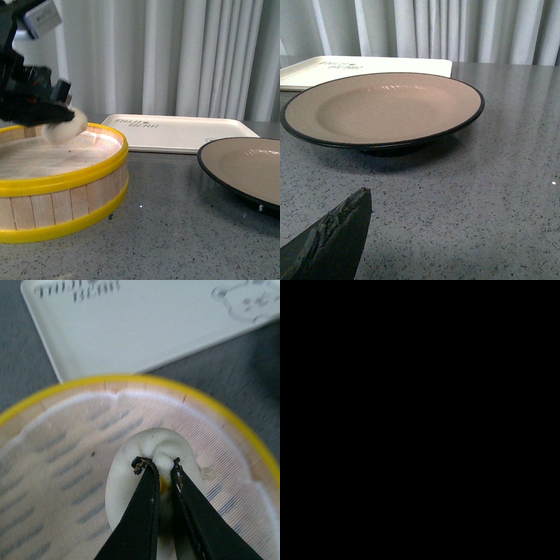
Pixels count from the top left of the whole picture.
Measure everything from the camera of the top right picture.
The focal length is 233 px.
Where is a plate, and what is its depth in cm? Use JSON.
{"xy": [384, 107], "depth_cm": 32.4}
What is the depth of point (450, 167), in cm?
24.2
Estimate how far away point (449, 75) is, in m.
0.529
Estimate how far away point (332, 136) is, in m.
0.210
